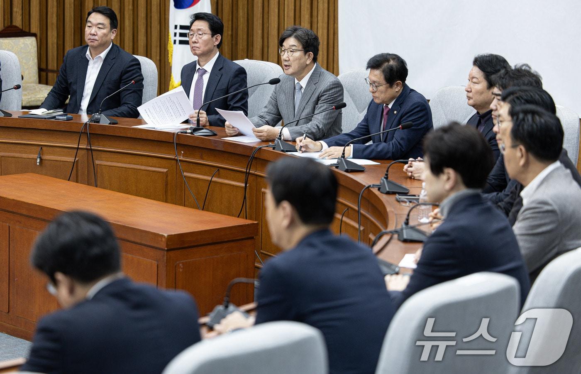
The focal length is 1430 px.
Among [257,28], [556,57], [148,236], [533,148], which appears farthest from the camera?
[257,28]

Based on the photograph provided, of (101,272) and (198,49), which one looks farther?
(198,49)

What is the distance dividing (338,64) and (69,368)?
9488 millimetres

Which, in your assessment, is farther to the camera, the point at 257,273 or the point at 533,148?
the point at 257,273

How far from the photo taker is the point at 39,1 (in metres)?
14.2

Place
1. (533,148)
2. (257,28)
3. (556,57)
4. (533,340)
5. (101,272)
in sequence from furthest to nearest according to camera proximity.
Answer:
(257,28) > (556,57) > (533,148) > (533,340) > (101,272)

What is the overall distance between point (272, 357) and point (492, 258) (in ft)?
3.93

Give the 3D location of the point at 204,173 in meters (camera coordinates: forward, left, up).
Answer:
(7.87, 0.47, 0.08)

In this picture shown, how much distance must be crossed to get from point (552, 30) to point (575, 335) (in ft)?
18.5

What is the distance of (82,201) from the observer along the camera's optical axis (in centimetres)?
628

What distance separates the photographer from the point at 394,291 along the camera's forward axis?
3.49m

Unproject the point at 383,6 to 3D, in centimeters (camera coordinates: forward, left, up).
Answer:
(1071, -70, 135)

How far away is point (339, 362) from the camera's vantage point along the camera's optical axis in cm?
279

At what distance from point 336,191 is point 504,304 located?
480 mm

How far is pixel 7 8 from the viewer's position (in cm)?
1404

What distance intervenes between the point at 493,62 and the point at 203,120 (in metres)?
2.61

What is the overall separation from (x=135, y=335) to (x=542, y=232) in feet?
5.14

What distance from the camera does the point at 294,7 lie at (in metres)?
12.7

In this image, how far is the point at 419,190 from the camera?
5.66 meters

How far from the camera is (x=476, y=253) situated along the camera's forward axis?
10.5ft

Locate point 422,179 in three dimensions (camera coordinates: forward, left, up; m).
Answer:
(6.00, -0.55, 0.03)

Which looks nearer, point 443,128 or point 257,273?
point 443,128

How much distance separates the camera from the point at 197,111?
28.0 feet
